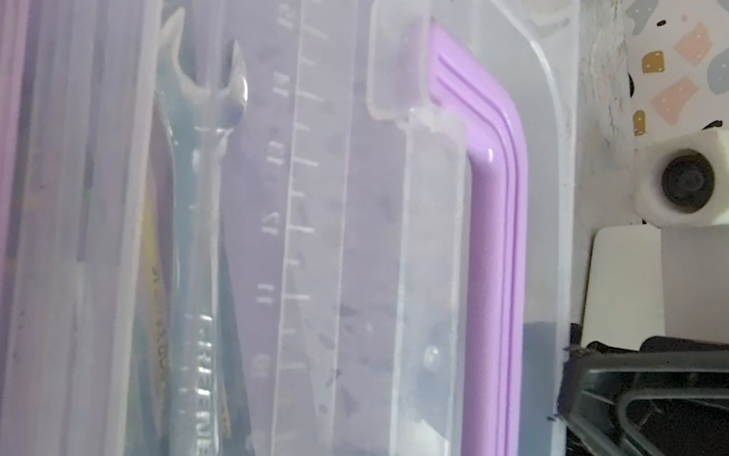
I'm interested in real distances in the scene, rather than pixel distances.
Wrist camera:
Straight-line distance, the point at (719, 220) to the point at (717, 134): 0.027 m.
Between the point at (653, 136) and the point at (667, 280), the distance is 0.510 m.
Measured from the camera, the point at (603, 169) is 0.579 m away.
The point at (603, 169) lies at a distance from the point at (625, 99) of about 0.092 m.
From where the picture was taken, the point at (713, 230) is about 0.223 m away.
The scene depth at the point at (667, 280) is 0.229 m.
